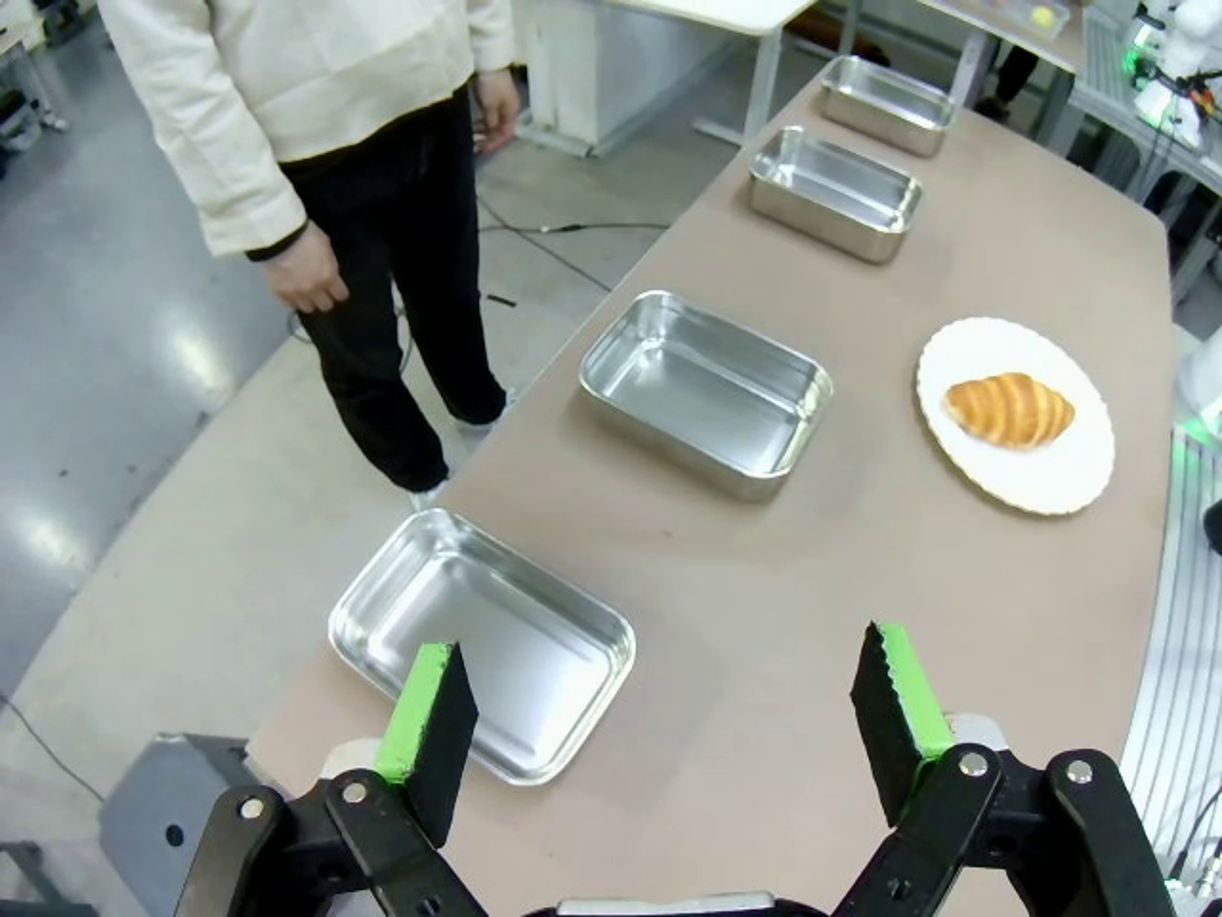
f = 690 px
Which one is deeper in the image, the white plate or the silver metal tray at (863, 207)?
silver metal tray

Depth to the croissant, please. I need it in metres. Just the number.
0.546

